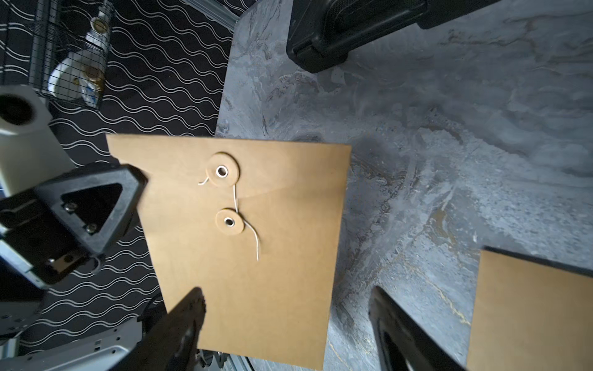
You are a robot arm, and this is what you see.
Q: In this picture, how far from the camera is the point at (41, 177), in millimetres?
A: around 167 mm
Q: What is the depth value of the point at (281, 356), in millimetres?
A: around 216 mm
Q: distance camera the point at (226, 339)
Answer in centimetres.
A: around 22 cm
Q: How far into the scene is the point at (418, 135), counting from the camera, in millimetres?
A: around 213 mm
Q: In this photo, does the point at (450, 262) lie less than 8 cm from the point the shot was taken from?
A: nope
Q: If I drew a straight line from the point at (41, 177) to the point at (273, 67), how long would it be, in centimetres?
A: around 40 cm
